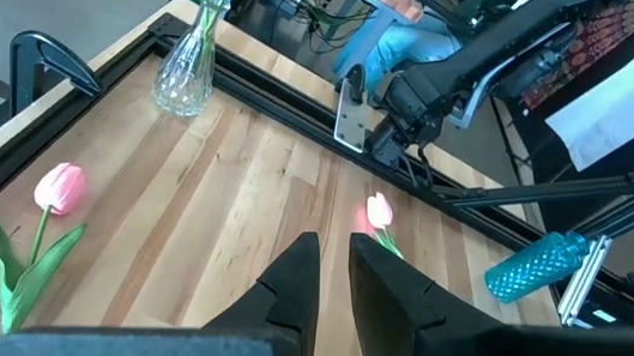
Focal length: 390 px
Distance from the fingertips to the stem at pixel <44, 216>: 12.0 in.
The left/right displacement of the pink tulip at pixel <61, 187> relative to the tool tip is 8.5 in left.
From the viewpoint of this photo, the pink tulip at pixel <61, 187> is 12.9 in away.
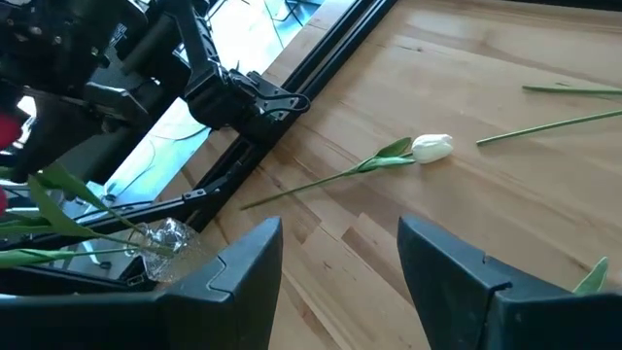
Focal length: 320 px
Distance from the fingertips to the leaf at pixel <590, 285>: 10.7 in.
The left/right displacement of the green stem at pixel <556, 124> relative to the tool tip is 9.7 in right.
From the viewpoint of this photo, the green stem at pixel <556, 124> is 13.3 in away.
